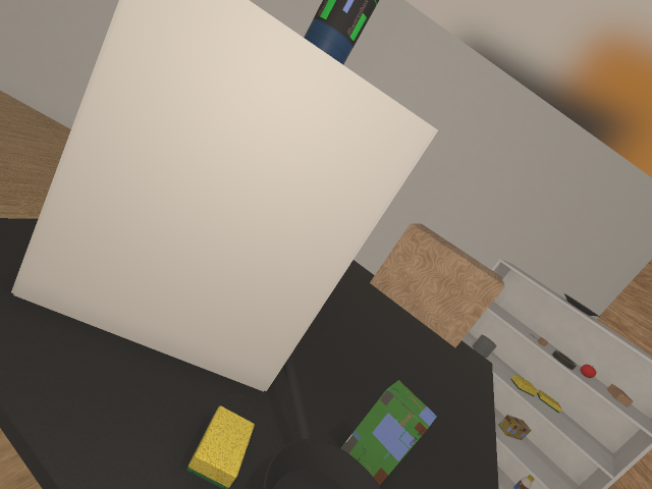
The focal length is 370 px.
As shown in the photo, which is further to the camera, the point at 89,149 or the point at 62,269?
the point at 62,269

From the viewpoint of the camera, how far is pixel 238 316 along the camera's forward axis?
678 mm

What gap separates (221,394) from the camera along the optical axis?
68.0 centimetres

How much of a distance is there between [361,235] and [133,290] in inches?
15.97

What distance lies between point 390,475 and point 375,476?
69mm

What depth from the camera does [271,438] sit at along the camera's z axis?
25.80 inches

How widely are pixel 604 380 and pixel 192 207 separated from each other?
2.060 meters

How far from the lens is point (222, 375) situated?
2.368 ft

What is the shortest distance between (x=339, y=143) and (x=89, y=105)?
1.209 feet

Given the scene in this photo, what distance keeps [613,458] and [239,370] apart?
6.132 ft

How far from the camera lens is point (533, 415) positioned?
6.292 feet

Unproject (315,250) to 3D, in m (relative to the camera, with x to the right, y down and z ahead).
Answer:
(-0.019, 0.010, 0.646)

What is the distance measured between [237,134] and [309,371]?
1.902 ft

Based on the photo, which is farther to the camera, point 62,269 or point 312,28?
point 62,269

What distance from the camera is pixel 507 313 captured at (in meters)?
2.018

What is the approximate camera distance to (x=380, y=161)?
0.601 meters

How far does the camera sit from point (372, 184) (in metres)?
0.614

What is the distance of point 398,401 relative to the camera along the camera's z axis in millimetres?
670

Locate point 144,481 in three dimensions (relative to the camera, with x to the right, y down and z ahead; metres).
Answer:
(-0.238, 0.310, 0.484)

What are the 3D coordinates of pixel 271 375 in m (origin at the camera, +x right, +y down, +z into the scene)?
(-0.108, 0.260, 0.733)
